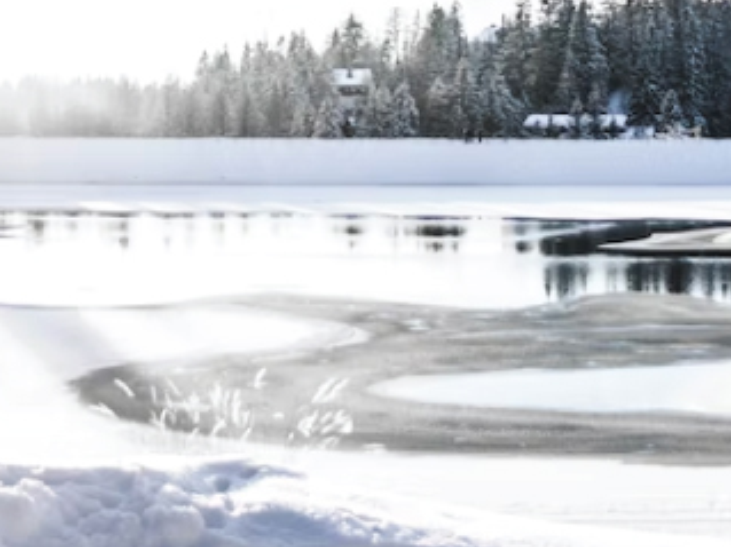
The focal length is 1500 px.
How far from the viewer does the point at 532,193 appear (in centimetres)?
4371

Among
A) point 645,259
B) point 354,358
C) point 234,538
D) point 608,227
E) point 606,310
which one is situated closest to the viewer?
point 234,538

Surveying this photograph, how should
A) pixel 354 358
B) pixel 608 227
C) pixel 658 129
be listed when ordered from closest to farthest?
pixel 354 358, pixel 608 227, pixel 658 129

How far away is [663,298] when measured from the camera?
18114 millimetres

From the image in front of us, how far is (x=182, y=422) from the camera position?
10790 mm

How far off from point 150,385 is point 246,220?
751 inches

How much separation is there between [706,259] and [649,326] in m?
7.45

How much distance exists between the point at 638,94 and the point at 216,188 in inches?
1219

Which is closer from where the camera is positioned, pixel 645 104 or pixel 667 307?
pixel 667 307

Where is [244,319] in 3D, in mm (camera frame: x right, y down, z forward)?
(-1293, 488, 15877)

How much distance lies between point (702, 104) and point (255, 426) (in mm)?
63368

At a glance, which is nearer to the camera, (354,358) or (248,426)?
(248,426)

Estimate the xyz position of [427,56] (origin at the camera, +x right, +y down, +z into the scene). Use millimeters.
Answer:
(3036, -10753, 74303)

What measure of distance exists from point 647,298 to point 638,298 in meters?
0.11

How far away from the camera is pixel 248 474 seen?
17.6 feet

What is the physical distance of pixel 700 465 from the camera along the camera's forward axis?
968cm

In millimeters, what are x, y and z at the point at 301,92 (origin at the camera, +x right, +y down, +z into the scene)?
(-3071, -8655, 71478)

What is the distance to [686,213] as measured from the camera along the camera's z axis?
111 feet

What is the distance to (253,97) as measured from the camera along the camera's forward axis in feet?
239

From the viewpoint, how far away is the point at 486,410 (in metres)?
11.4

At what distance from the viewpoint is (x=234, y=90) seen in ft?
249

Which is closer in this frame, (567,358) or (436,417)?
(436,417)

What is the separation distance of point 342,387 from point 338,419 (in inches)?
48.5
